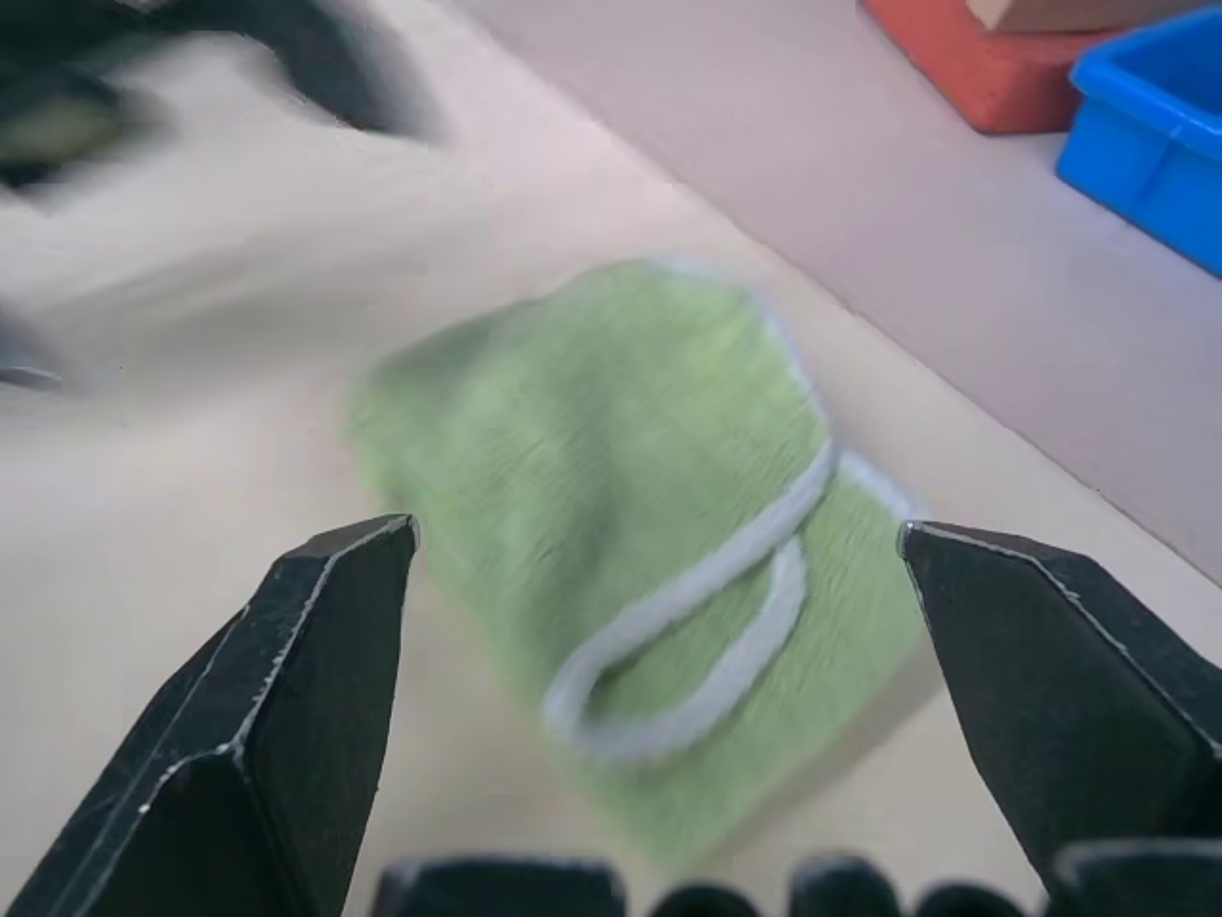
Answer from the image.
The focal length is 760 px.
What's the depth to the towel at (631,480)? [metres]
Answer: The depth is 0.260 metres.
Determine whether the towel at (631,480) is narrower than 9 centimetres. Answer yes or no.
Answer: no
